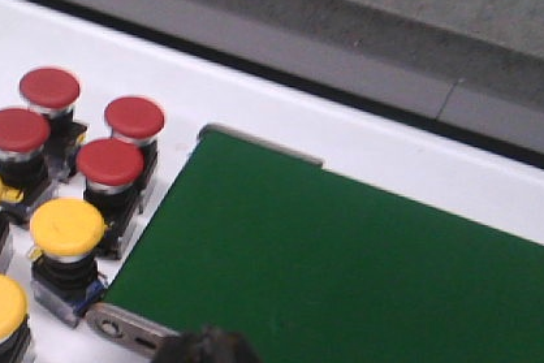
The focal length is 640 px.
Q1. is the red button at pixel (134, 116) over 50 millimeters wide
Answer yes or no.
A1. no

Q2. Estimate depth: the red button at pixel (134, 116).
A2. It's about 39.3 centimeters away.

